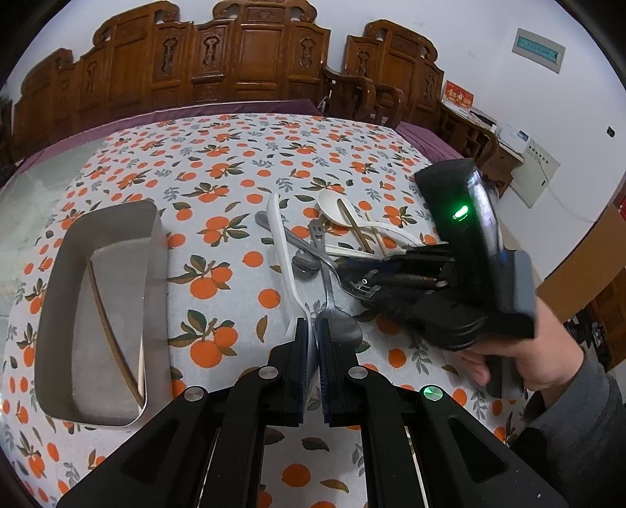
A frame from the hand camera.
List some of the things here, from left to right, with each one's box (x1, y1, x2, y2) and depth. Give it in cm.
- metal spoon: [291, 250, 320, 281], 23.8 cm
- red box: [442, 81, 474, 111], 111.6 cm

